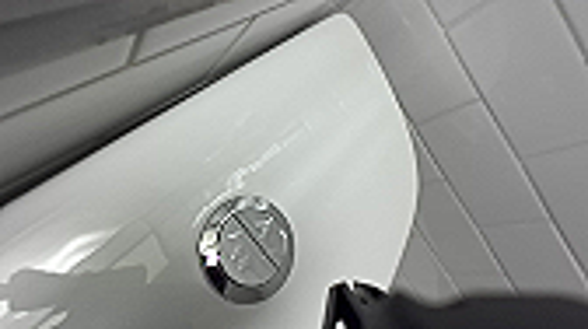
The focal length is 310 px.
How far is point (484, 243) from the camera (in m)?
0.40
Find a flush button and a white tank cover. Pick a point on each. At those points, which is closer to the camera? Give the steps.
Flush button: at (246, 246), depth ≈ 17.5 cm
White tank cover: at (351, 159), depth ≈ 24.2 cm
Compare the depths: 17.5 < 24.2
Closer: flush button
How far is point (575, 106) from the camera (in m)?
0.26
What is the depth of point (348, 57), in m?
0.28
